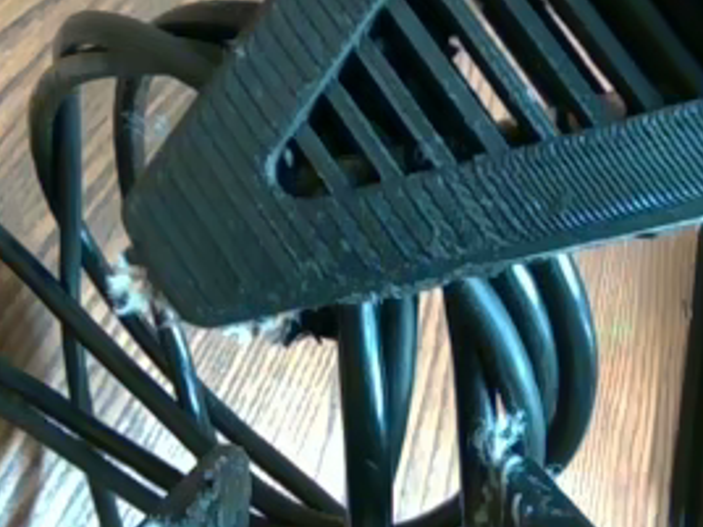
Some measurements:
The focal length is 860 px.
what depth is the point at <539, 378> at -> 10 centimetres
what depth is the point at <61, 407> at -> 18 centimetres
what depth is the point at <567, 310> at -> 9 centimetres
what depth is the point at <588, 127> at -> 8 centimetres
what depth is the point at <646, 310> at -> 40 centimetres
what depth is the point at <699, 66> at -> 8 centimetres
